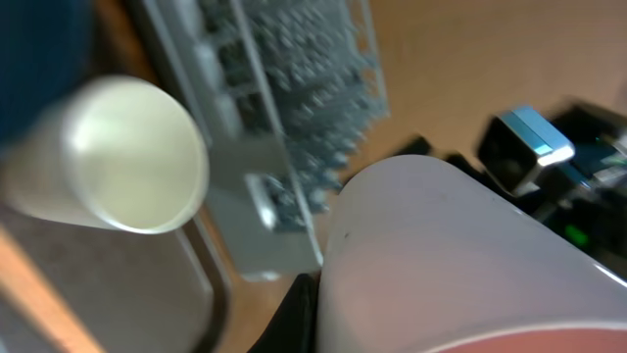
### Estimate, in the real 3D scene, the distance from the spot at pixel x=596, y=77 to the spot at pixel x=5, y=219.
100.3 cm

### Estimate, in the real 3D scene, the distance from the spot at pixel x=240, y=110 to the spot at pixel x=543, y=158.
20.7 cm

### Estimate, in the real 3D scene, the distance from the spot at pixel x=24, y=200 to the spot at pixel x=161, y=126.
7.8 cm

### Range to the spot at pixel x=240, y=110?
25.5 cm

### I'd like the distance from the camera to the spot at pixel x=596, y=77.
71.6 cm

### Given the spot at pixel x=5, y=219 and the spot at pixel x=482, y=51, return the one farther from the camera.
The spot at pixel x=482, y=51

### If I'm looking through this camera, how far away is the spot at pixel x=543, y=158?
17.1 cm

